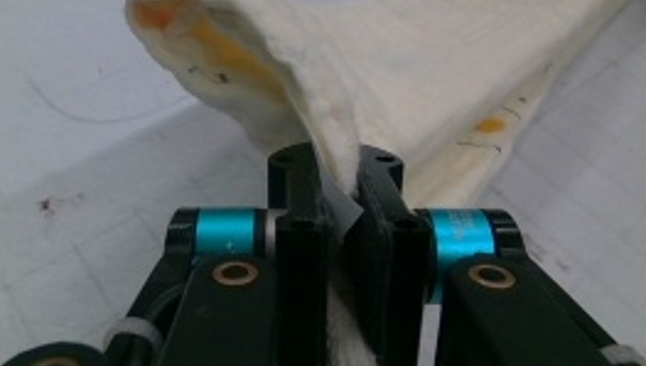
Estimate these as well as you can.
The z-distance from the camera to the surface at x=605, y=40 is 24.5 cm.
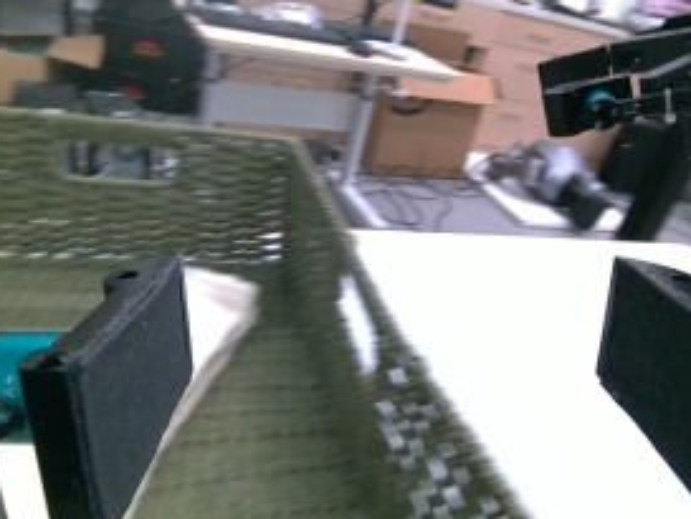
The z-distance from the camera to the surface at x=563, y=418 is 39.8 cm.
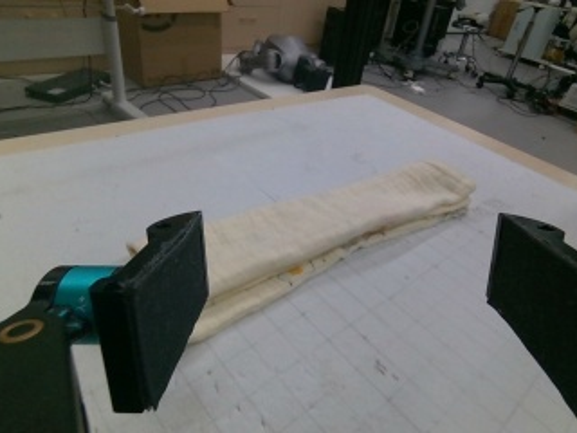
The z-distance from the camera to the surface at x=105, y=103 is 202.8 cm.
